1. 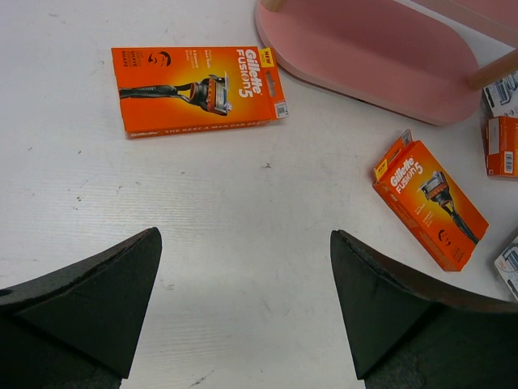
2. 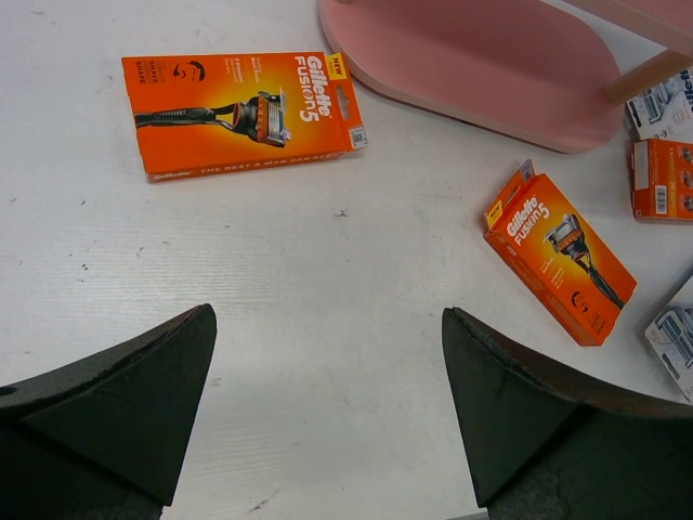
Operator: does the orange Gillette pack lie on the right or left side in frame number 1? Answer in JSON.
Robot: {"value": "right"}
